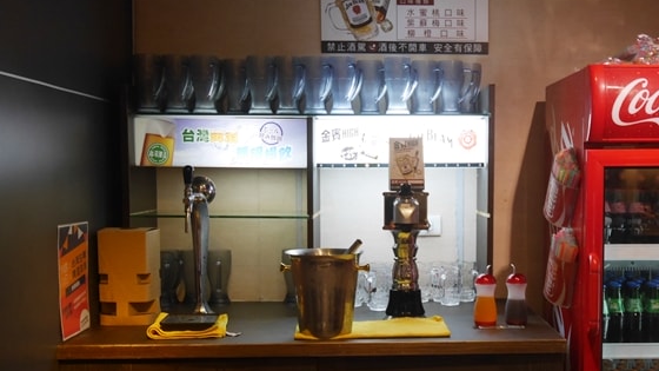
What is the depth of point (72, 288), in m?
2.29
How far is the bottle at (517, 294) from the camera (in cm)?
247.4
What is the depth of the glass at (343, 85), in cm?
263.0
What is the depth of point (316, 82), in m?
2.58
